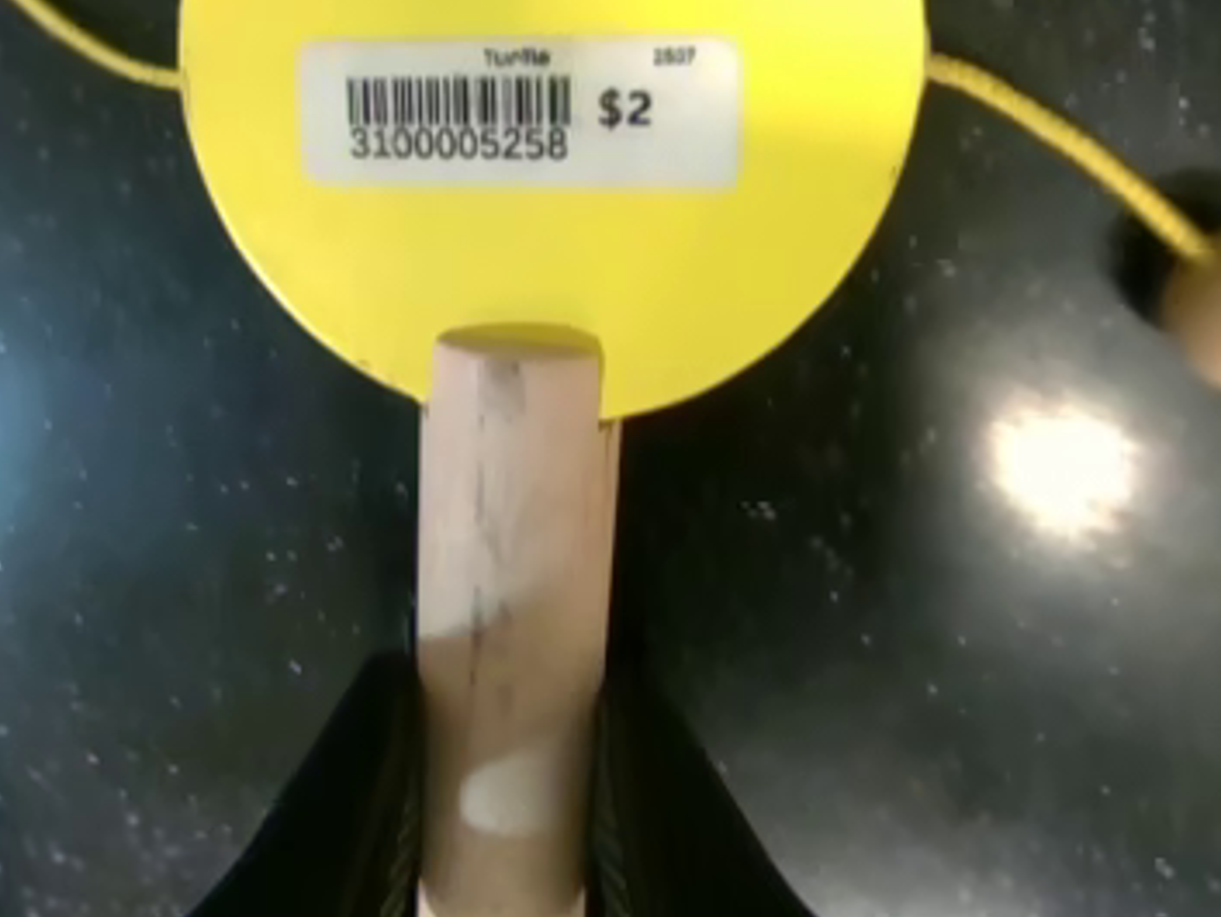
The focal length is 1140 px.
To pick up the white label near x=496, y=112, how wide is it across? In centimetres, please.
1.0 cm

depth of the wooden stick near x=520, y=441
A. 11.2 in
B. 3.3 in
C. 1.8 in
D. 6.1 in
B

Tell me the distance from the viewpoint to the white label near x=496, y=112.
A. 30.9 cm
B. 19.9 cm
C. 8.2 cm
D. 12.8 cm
C

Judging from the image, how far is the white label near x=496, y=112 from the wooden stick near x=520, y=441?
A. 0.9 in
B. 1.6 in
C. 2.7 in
A

